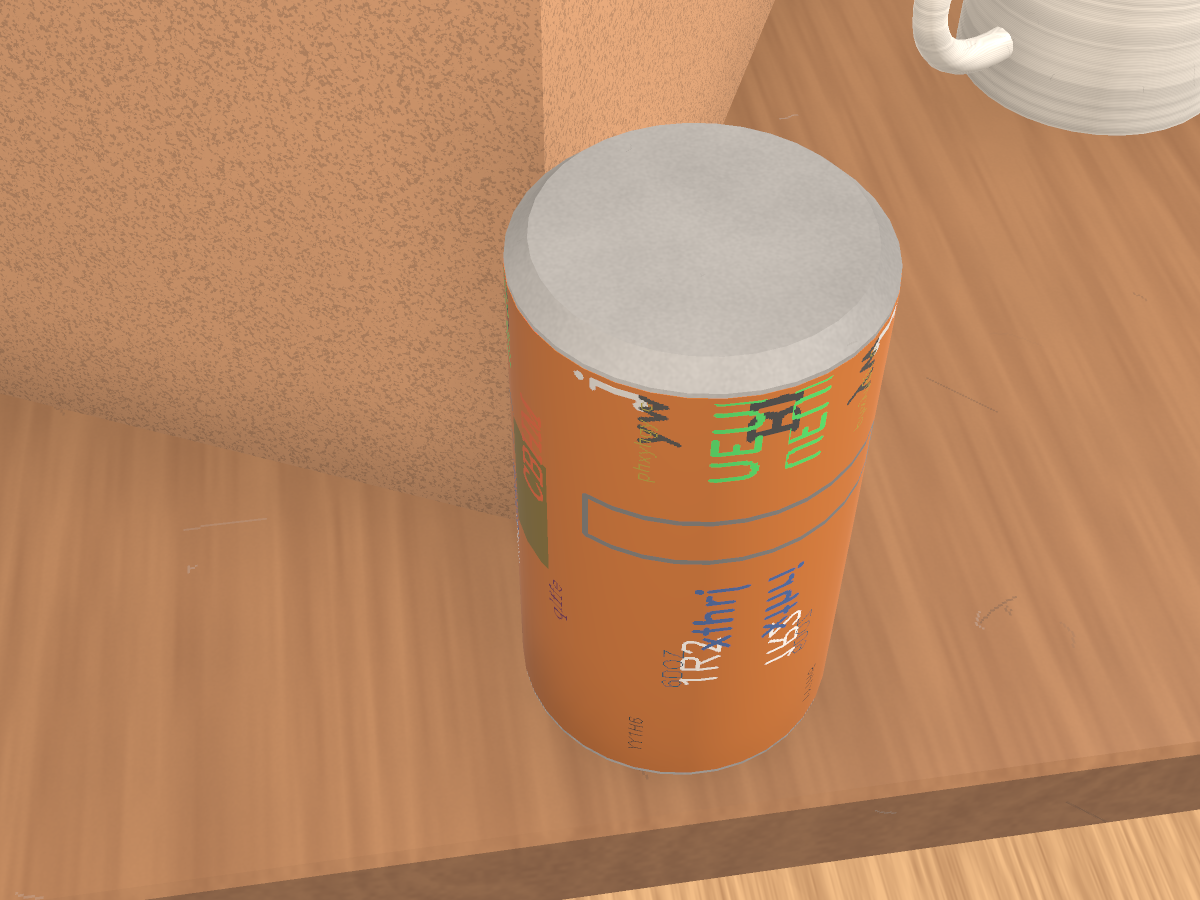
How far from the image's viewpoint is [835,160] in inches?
18.41

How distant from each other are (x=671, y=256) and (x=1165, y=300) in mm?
222

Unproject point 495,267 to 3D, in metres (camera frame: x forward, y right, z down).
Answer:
(0.318, -0.021, -0.036)

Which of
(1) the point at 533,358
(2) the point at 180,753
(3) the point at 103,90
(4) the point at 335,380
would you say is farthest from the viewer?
(4) the point at 335,380

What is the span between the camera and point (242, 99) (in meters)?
0.305

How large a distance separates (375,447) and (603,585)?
10.5cm

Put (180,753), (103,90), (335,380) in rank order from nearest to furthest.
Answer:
(103,90) → (180,753) → (335,380)

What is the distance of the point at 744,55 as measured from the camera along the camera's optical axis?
0.488 m

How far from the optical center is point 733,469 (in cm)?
25.6

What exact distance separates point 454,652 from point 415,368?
0.063 metres

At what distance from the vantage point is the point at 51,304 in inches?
14.57

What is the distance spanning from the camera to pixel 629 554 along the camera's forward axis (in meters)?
0.276

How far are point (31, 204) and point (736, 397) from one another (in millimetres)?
183

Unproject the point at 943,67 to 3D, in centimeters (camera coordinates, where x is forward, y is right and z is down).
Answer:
(46.1, 9.9, -11.1)

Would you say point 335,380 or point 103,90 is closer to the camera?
point 103,90

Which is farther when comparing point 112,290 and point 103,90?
point 112,290

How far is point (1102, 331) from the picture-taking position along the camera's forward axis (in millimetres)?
421

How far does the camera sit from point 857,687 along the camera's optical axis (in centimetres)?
34.7

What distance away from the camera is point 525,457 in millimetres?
282

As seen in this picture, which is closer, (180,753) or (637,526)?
(637,526)

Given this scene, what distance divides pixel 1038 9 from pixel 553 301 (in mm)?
266

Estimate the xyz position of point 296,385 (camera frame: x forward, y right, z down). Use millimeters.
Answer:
(365, -69, -15)

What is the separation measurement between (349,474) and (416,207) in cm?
9.3
